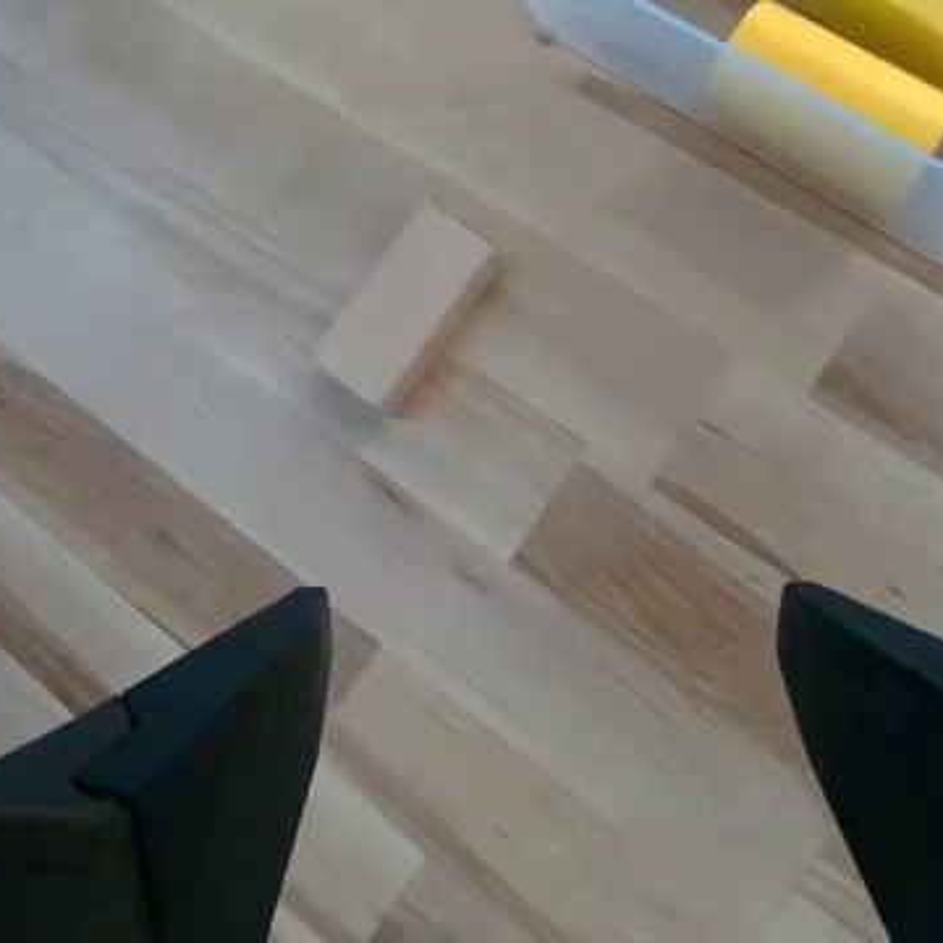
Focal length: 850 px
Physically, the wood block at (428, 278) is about 6.0 centimeters in length.
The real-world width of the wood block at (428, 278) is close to 3.1 centimeters.
